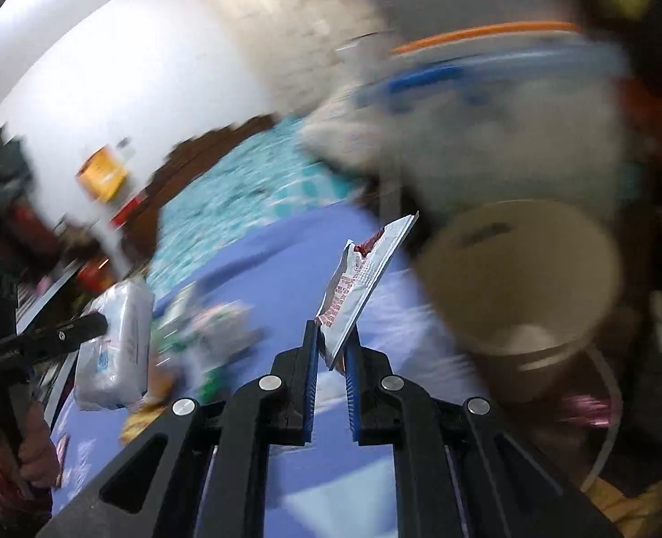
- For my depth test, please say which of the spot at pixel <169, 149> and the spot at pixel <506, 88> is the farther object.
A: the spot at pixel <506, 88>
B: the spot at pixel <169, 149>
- B
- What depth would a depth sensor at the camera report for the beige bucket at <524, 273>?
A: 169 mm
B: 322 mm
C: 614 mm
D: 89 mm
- B
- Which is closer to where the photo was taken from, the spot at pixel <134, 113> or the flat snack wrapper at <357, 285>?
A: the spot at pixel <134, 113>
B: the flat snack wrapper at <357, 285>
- B
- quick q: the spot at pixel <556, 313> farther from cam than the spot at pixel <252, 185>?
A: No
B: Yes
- A
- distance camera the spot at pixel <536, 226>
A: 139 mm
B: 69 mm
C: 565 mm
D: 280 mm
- D
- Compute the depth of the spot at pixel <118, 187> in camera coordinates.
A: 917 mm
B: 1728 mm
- B
